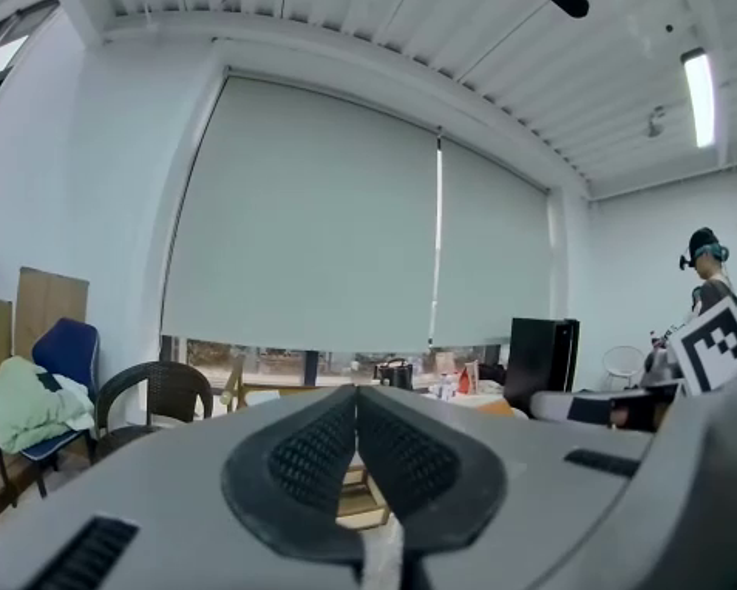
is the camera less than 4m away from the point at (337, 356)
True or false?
True.

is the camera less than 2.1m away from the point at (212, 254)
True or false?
True.

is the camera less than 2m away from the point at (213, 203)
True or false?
True.

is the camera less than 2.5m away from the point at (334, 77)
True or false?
True.

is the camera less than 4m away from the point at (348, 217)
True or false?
True.

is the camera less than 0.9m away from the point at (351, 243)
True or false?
False.

